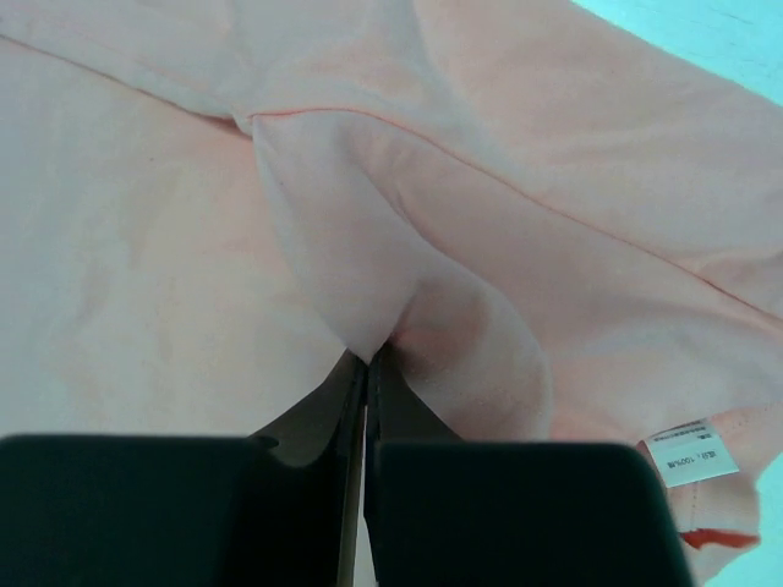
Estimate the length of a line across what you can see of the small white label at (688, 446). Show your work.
True size ≈ 1.8 cm
Opposite edges: (682, 426), (700, 481)
Size in the image = sqrt((700 - 682)^2 + (481 - 426)^2) = 58 px
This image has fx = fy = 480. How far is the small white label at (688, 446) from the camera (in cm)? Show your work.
Depth = focal length * true size / size in the image = 480 * 1.8 / 58 = 14.9 cm
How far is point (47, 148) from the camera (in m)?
0.197
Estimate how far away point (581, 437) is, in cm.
16.5
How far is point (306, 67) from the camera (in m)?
0.172
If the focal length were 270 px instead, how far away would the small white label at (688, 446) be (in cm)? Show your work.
Depth = focal length * true size / size in the image = 270 * 1.8 / 58 = 8.4 cm
